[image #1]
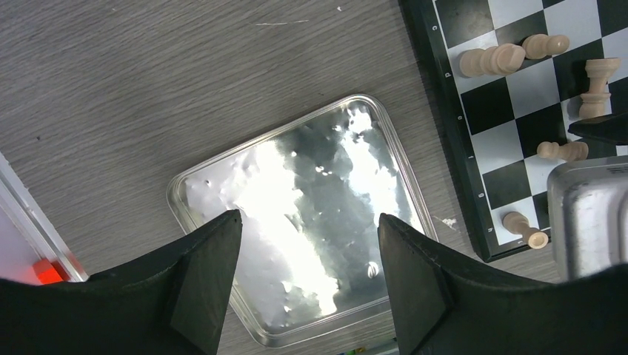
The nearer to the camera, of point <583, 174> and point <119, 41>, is point <583, 174>.
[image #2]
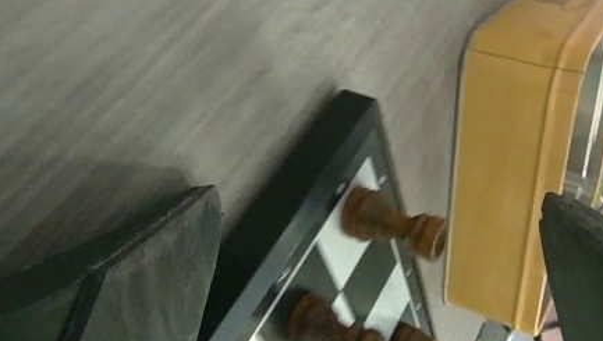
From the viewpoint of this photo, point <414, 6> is 0.23 metres away.
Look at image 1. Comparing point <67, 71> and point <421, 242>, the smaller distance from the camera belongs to point <421, 242>.
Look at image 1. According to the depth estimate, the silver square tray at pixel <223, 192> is 0.26 metres from the camera.
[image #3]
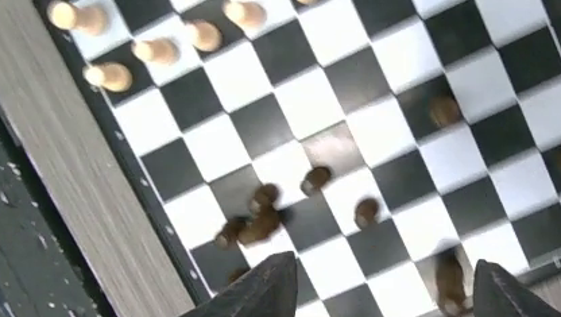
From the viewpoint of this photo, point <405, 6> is 0.33 metres away.
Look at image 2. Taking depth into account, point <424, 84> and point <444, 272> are 0.14 metres apart.
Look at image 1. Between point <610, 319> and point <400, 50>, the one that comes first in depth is point <610, 319>.
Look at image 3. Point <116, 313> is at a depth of 0.42 metres.
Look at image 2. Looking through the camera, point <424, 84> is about 0.26 metres away.
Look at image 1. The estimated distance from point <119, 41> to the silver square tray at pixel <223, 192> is 0.13 metres.
